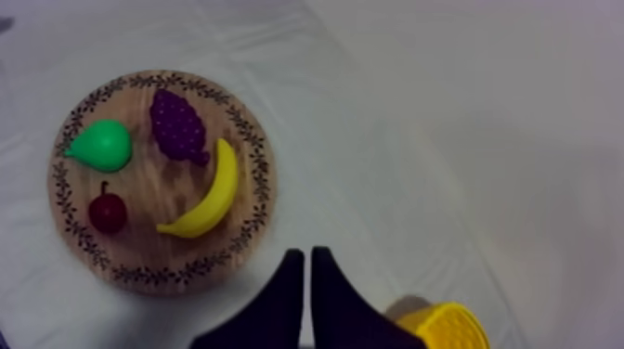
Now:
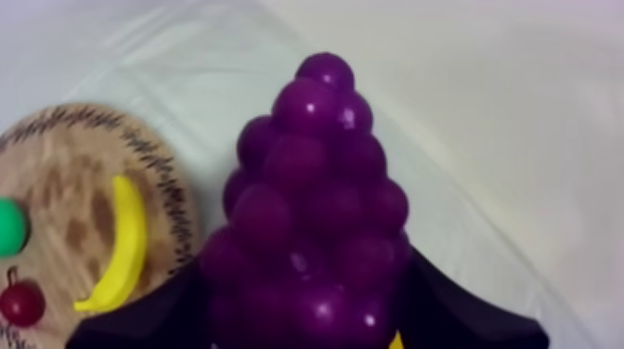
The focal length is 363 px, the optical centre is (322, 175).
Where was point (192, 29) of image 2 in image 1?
[291, 49]
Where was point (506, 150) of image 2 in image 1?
[501, 196]
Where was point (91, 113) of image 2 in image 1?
[203, 86]
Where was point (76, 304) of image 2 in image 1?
[158, 226]
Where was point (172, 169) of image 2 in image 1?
[262, 147]
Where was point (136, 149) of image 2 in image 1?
[236, 124]
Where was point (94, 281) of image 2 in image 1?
[178, 213]
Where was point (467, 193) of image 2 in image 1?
[464, 227]
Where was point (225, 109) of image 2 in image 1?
[306, 116]
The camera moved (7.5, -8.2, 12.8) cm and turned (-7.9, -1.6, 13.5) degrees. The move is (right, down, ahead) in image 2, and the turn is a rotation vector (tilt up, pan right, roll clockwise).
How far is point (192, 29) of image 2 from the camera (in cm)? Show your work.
In image 1: (291, 49)
Lens distortion: too large to triangulate
Estimated depth ≈ 42.1 cm
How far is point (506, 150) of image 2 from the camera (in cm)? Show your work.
In image 1: (501, 196)
Lens distortion: too large to triangulate
Estimated depth ≈ 42.0 cm
